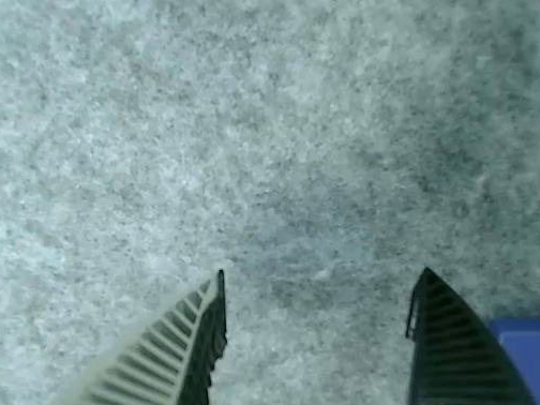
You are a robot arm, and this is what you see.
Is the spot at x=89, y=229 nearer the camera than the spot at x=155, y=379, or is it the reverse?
the spot at x=155, y=379
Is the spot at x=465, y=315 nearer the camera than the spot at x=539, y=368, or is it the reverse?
the spot at x=465, y=315
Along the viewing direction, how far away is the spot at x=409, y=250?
13.5 centimetres
